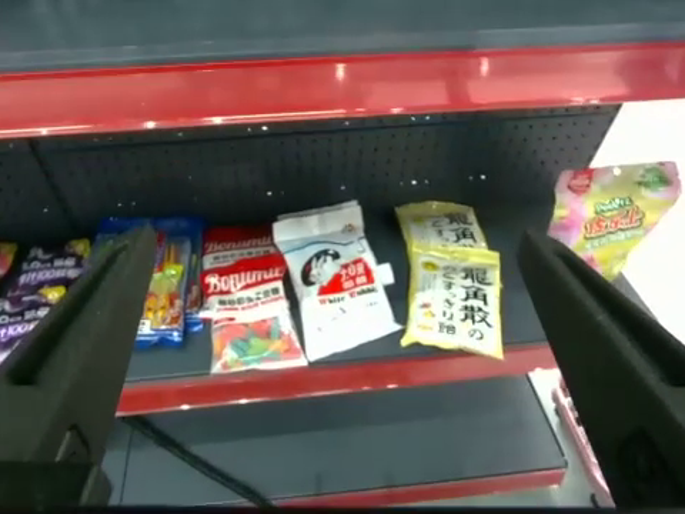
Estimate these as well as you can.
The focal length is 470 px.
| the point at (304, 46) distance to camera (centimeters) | 31.9 |
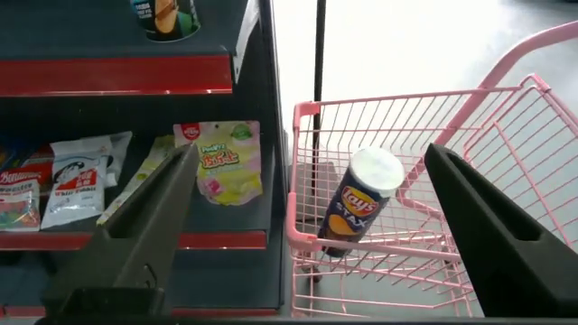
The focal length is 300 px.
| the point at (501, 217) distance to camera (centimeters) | 8.5 |
